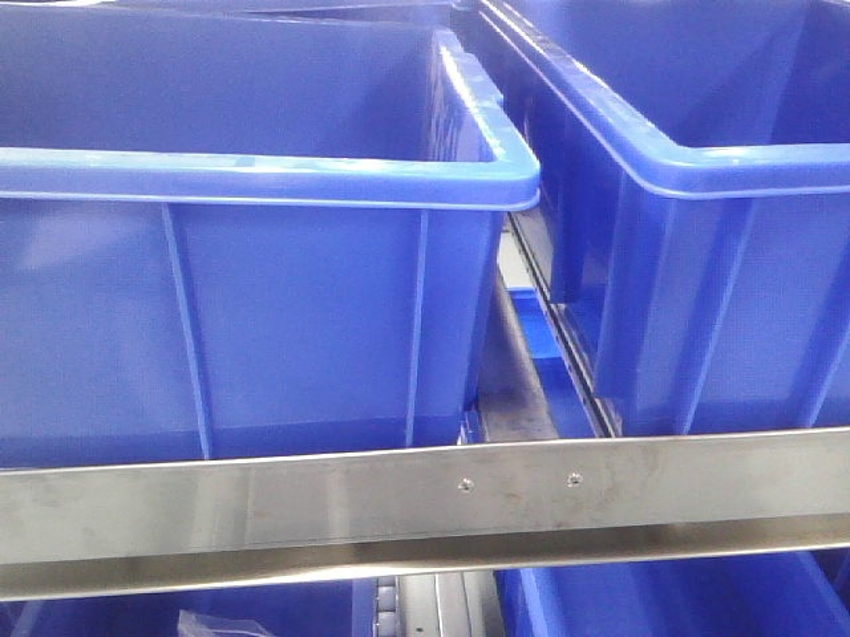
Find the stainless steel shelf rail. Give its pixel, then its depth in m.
(153, 526), 0.343 m
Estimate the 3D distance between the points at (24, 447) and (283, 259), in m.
0.170
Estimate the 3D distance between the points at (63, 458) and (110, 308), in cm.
10.1
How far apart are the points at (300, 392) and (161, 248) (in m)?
0.095
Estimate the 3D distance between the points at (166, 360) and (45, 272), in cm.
6.2
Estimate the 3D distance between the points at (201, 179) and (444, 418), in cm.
16.8
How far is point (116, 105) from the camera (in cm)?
55.1
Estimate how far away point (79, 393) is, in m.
0.305
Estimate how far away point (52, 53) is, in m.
0.529
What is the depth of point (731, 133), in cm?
73.2
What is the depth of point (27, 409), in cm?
30.6
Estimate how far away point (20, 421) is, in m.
0.311
